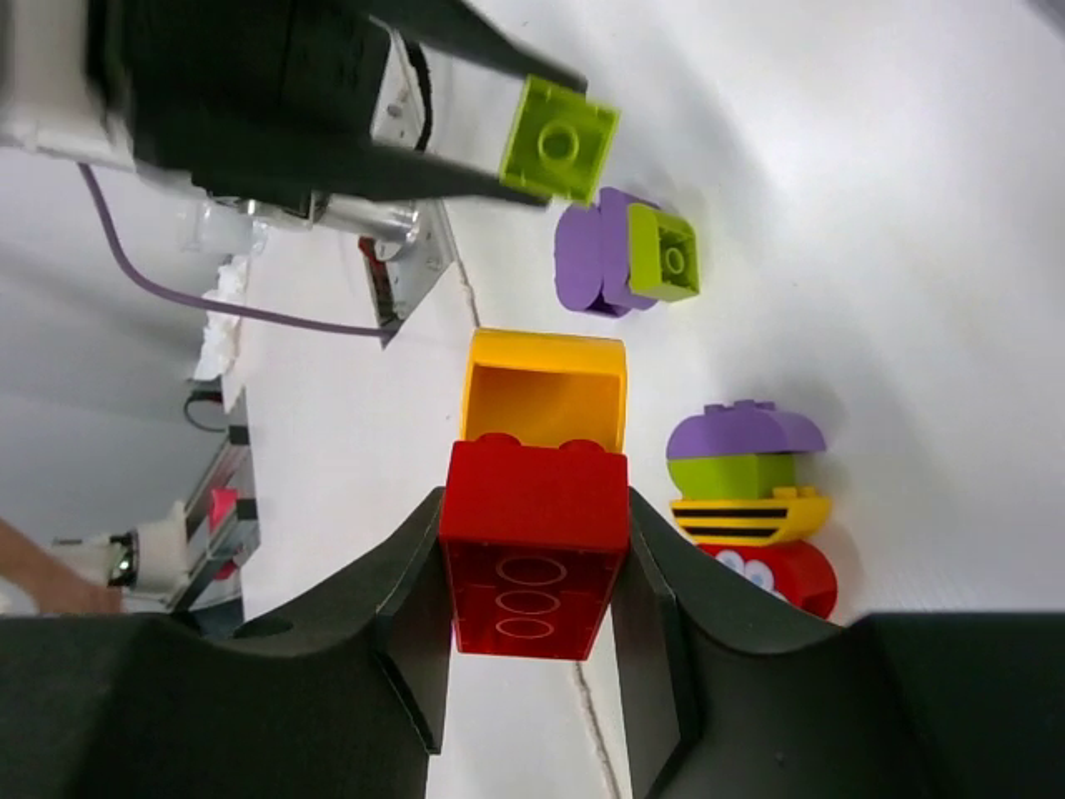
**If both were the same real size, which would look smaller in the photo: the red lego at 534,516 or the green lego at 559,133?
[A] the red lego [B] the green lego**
[B]

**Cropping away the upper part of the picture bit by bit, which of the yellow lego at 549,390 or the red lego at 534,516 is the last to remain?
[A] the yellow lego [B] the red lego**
[B]

